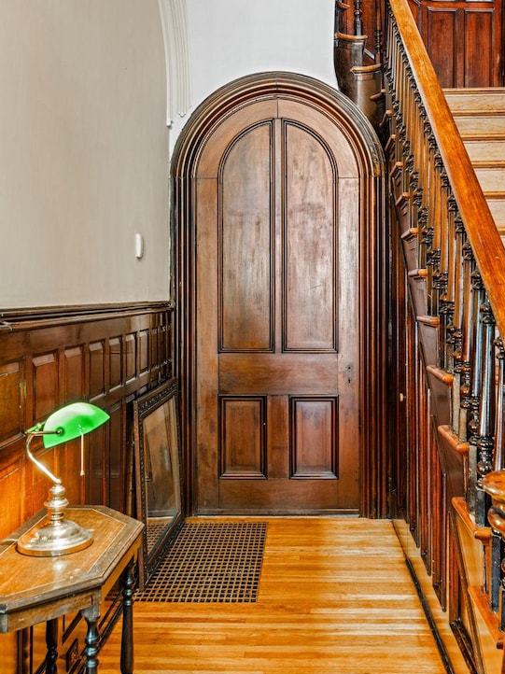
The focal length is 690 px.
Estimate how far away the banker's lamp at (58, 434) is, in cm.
169.3
